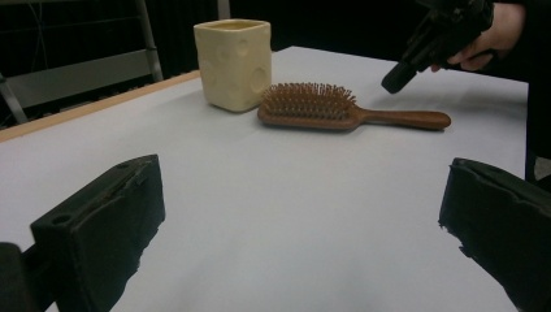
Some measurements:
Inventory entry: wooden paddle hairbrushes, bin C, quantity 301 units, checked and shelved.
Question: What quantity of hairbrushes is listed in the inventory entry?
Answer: 301 units

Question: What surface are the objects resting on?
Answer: A white tabletop

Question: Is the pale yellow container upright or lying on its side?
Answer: The pale yellow container is standing upright.

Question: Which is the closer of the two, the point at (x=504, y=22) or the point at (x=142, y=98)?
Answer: Out of the point at (x=504, y=22) and the point at (x=142, y=98), closest to the camera is the point at (x=504, y=22).

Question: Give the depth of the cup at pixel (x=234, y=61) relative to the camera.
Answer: The distance from the camera to the cup at pixel (x=234, y=61) comes out to 35.2 centimetres.

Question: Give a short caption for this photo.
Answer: A wooden hairbrush beside a pale yellow cup

